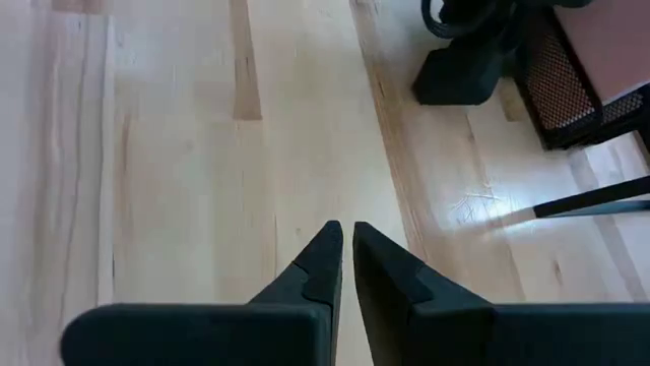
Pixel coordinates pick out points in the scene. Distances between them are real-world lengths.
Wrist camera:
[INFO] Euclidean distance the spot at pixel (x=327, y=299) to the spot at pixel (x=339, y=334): 16 centimeters
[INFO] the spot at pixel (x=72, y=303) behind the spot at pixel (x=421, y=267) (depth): 9 centimeters
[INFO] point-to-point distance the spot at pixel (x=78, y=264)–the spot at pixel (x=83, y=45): 14 centimeters
